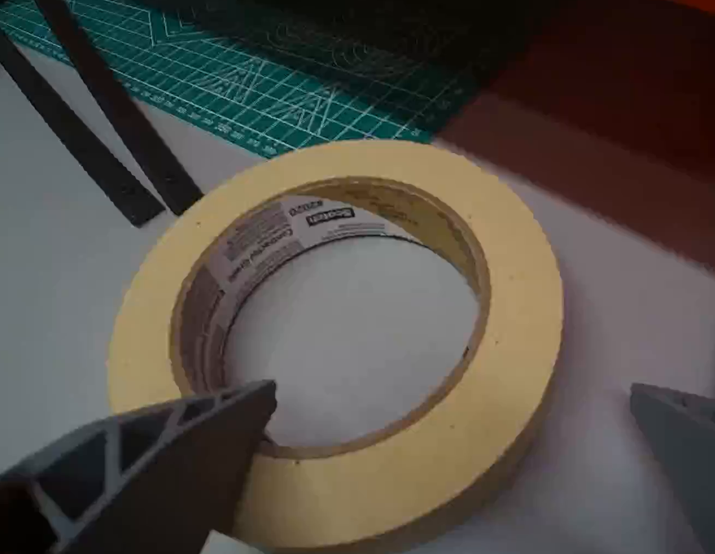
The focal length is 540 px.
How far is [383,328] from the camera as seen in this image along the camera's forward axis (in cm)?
15.4

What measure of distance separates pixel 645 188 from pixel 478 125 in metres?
0.068

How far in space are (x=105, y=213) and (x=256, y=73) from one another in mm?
94

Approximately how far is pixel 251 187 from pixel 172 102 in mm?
116

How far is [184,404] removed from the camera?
0.098m

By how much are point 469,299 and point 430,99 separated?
0.100m

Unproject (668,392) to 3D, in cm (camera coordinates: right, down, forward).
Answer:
(5.9, 2.3, 9.4)

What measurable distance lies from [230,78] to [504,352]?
0.655 ft

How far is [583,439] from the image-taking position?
12.3cm

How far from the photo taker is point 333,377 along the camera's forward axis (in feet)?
0.490

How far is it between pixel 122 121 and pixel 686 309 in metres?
0.235

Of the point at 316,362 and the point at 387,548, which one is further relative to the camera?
the point at 316,362

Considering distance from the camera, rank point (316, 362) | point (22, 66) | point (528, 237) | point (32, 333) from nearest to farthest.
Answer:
1. point (528, 237)
2. point (316, 362)
3. point (32, 333)
4. point (22, 66)

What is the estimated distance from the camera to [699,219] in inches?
5.95

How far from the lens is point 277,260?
0.568ft

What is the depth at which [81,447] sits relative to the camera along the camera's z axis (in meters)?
0.082

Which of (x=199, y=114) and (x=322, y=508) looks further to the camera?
(x=199, y=114)

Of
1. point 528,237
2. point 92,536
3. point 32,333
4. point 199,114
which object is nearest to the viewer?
point 92,536

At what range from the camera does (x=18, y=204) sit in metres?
0.232

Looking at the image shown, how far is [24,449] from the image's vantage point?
0.520 ft

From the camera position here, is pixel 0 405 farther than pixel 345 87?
No

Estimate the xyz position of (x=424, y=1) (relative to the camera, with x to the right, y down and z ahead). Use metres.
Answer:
(0.032, -0.142, 0.262)

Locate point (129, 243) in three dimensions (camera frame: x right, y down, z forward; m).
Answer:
(-0.083, -0.012, 0.200)
